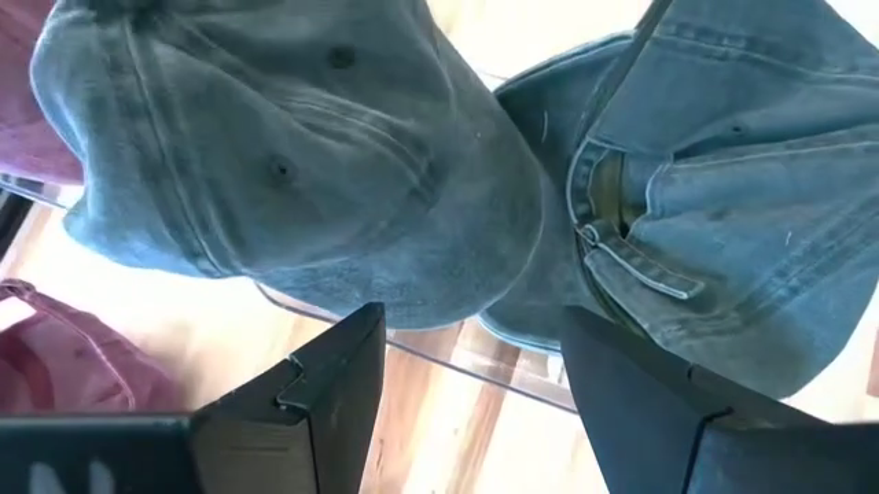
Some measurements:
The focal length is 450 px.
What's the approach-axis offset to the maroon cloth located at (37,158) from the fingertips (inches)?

8.5

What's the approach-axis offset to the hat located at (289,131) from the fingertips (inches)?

1.9

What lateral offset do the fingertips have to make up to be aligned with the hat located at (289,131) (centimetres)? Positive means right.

-5.9

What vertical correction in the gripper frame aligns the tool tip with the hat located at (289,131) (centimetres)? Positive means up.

4.3

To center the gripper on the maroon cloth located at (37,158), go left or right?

left

